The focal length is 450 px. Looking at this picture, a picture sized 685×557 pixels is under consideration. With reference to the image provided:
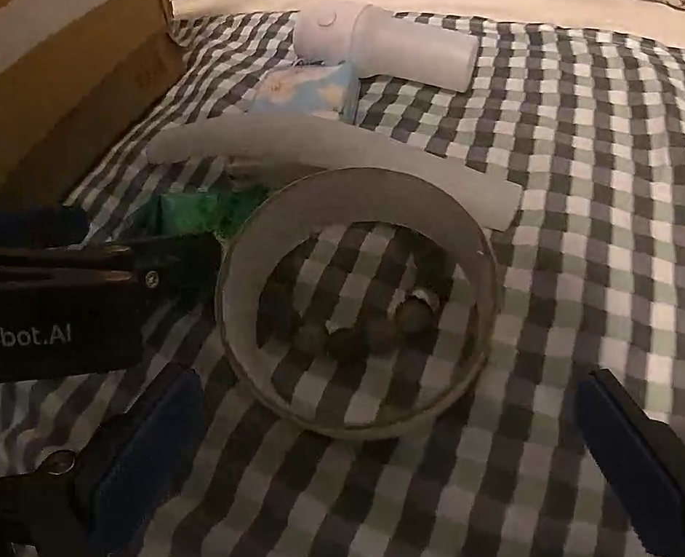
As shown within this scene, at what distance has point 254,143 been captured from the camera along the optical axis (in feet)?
0.606

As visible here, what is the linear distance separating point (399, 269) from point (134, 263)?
9.2cm

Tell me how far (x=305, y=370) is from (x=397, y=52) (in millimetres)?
161

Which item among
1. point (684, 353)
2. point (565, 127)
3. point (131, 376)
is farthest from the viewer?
point (565, 127)

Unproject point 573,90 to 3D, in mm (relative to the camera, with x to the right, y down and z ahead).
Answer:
(117, -95, 193)

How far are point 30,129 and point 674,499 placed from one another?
28.5 cm

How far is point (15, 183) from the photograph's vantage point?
0.624 ft

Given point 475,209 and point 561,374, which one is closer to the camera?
point 561,374

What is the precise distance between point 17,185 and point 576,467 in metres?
0.276

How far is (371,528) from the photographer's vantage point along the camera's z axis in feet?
0.365

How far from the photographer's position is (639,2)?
0.820 ft

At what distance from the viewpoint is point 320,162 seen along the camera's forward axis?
176 mm

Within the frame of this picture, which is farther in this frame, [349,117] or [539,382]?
[349,117]

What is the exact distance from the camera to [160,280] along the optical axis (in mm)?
120

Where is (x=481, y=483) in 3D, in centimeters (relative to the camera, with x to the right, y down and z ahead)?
(3.7, 5.9, 11.4)

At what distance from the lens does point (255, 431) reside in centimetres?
13.5

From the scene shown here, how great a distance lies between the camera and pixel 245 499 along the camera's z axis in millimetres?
120

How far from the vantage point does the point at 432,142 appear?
195mm

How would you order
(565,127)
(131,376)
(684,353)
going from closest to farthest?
(684,353)
(131,376)
(565,127)

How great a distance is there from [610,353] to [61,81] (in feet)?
0.929

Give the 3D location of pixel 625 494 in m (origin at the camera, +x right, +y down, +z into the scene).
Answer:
(0.057, 0.047, 0.072)
